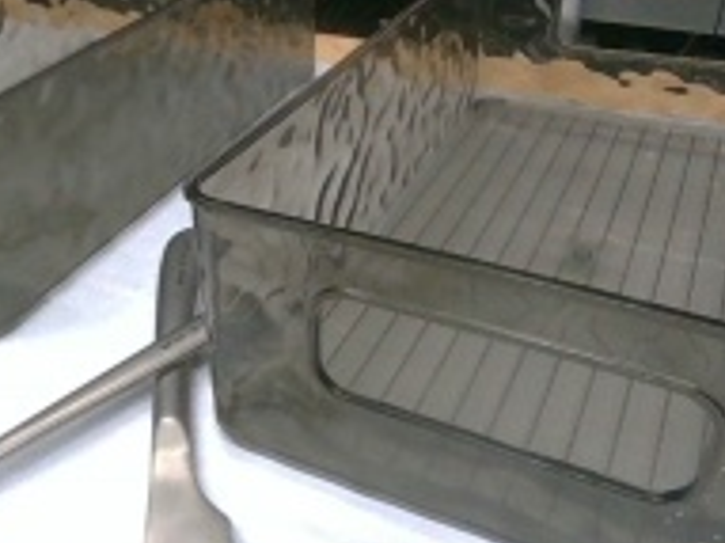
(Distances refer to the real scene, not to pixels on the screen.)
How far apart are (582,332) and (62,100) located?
7.22 inches

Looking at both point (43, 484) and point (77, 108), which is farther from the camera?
point (77, 108)

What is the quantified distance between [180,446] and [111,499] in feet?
0.073

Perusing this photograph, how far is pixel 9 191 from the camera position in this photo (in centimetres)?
24.8

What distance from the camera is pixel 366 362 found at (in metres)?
0.254

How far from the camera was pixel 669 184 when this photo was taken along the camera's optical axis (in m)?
0.349

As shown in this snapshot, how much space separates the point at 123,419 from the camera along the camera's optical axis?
23.3 centimetres

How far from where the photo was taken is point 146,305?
28.0cm

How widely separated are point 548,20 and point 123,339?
0.249 m

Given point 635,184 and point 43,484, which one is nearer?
point 43,484

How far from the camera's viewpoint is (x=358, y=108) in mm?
274

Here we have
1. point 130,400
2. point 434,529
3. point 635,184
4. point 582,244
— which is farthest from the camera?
point 635,184

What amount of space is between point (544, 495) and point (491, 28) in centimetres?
27.0

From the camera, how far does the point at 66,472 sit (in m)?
0.217

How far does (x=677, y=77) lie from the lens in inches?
15.23

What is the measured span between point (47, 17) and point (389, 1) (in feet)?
5.686

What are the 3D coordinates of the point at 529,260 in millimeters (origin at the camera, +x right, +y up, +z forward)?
(58, 4, 301)

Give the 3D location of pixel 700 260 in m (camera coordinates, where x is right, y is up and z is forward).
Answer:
(0.117, 0.004, 0.303)

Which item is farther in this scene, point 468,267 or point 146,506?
point 146,506

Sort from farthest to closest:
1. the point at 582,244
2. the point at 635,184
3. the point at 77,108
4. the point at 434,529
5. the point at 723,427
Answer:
1. the point at 635,184
2. the point at 582,244
3. the point at 77,108
4. the point at 434,529
5. the point at 723,427

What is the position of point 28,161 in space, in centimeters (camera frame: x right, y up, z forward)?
(-10.6, 3.5, 25.2)

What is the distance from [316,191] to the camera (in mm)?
256

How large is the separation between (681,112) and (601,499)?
26.2 centimetres
